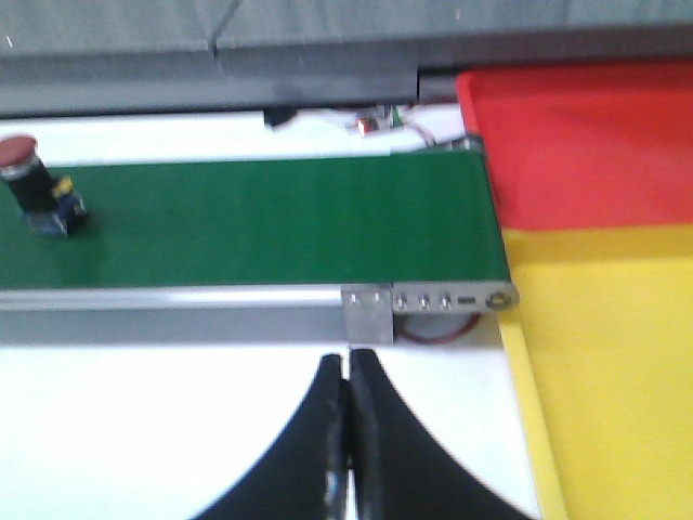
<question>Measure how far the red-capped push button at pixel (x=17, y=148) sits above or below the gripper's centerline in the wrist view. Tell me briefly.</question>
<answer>Just 0.4 cm up.</answer>
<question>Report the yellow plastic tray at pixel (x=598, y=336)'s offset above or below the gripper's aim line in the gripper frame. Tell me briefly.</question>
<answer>It's 12.2 cm down.</answer>
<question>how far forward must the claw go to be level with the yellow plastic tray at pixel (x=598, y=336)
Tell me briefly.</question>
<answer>23.9 cm.</answer>
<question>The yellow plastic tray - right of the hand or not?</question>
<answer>Yes</answer>
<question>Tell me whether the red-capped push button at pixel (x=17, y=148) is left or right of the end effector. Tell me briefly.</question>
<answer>Left for the red-capped push button at pixel (x=17, y=148).</answer>
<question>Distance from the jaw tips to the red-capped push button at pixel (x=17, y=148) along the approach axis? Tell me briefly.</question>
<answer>Close to 27.1 cm.</answer>
